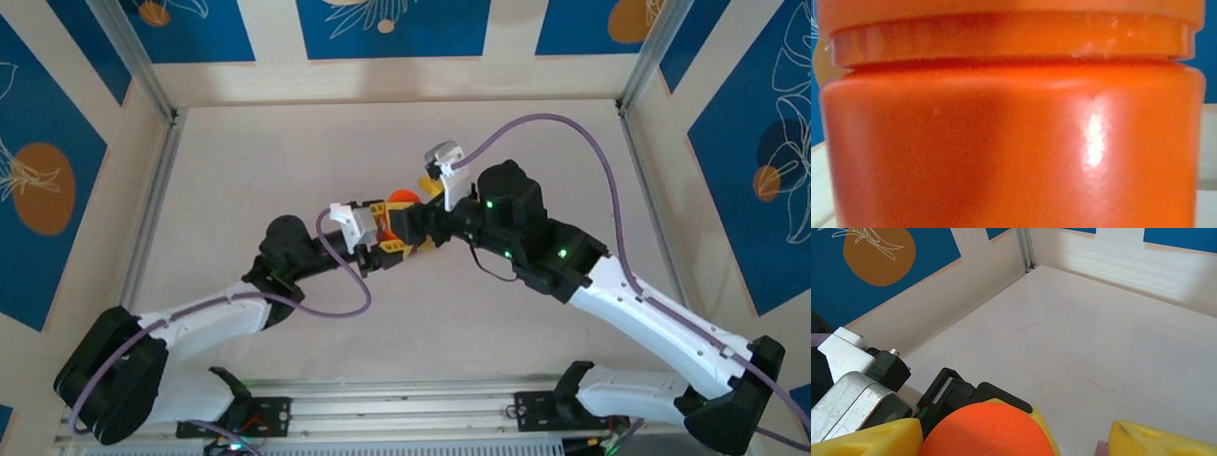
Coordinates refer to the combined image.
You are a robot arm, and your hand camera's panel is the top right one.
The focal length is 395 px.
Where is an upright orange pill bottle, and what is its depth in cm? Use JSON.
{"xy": [1017, 218], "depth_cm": 4.7}
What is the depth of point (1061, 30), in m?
0.046
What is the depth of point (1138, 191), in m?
0.050
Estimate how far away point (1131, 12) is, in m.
0.048
